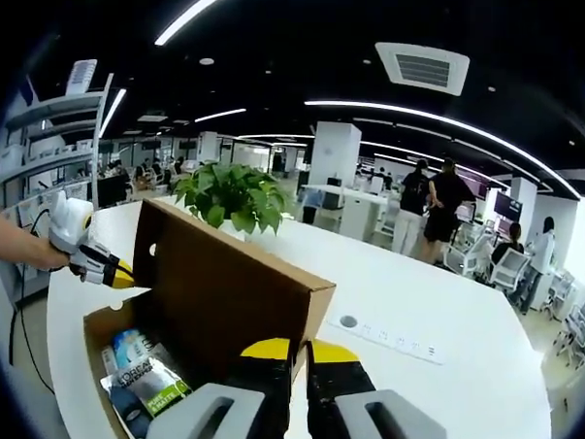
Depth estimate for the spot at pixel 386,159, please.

5.59 m

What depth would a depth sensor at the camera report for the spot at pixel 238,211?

0.57 m

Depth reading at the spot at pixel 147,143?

4.81 m

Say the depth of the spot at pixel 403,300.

0.50 m

